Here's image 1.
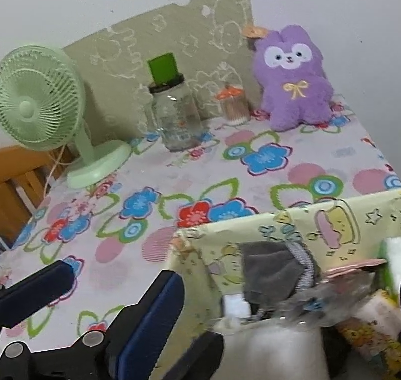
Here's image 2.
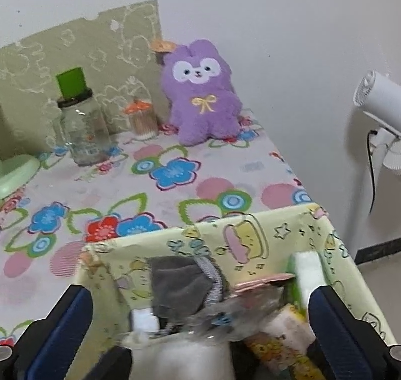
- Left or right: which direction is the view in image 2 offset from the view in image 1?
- Right
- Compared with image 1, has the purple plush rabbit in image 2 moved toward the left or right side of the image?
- Left
